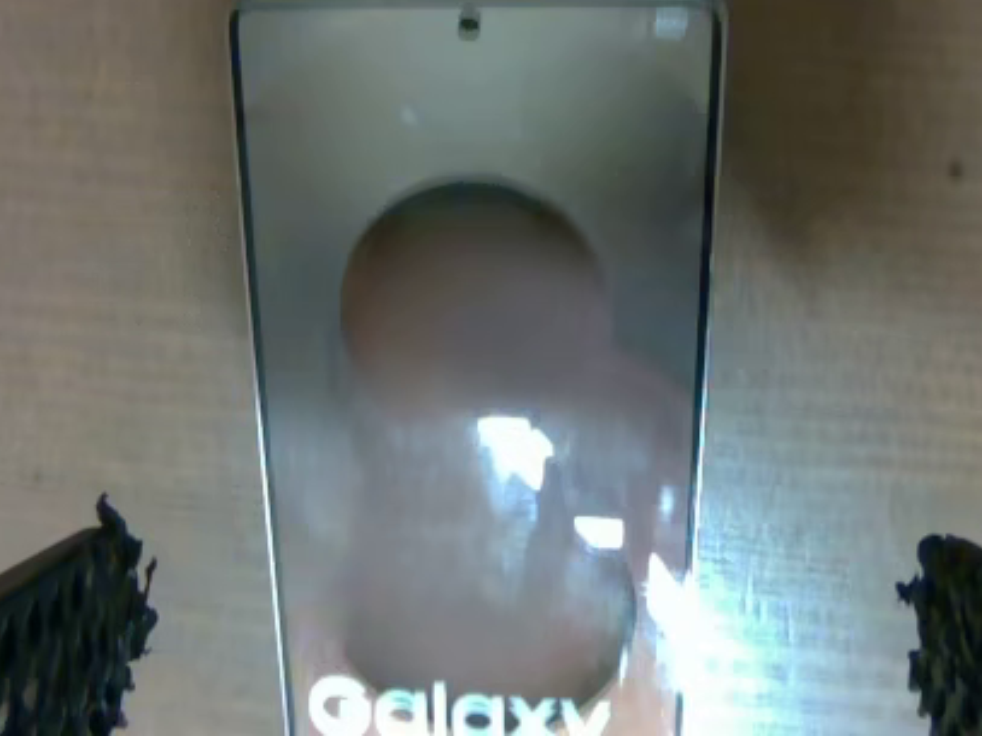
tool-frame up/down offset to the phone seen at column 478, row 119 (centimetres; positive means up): 4.4
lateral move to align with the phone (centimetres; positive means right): -1.0
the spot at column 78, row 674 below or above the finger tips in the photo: below
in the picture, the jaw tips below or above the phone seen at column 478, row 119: below
